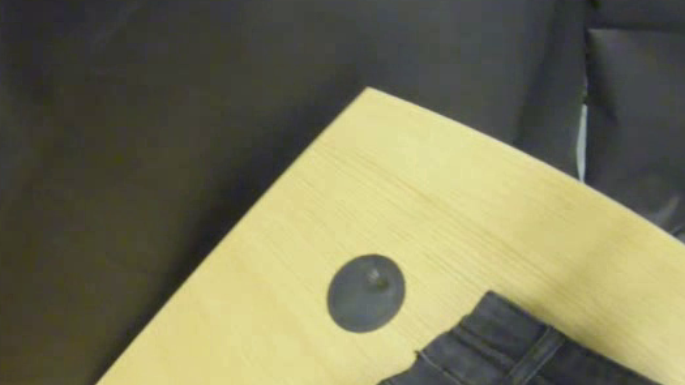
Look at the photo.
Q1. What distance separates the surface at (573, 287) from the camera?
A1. 8.1 inches

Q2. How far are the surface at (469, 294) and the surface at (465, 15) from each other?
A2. 12.1 inches

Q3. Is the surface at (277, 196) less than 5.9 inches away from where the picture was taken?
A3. no

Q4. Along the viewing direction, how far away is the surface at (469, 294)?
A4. 9.2 inches

